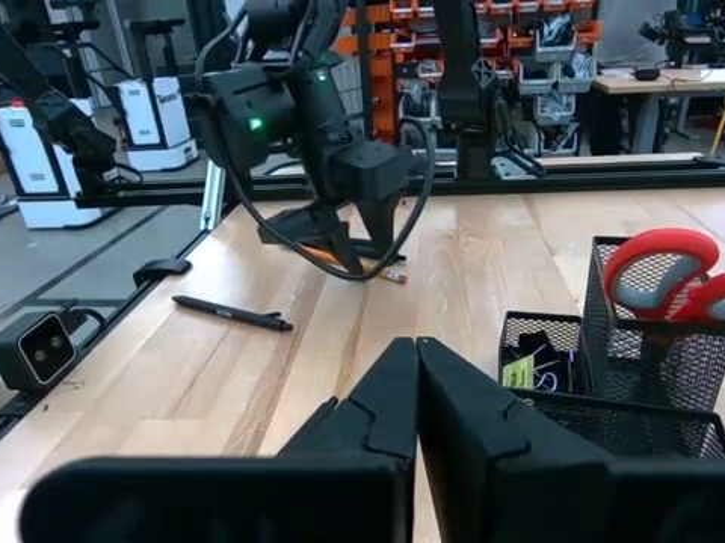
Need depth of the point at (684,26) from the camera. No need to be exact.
approx. 93 in
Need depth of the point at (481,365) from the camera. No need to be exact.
approx. 14 in
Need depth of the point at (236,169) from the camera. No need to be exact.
approx. 15 in
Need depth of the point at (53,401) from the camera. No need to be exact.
approx. 14 in
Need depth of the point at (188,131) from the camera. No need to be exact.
approx. 151 in
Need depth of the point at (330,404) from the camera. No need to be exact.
approx. 13 in
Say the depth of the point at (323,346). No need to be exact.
approx. 16 in
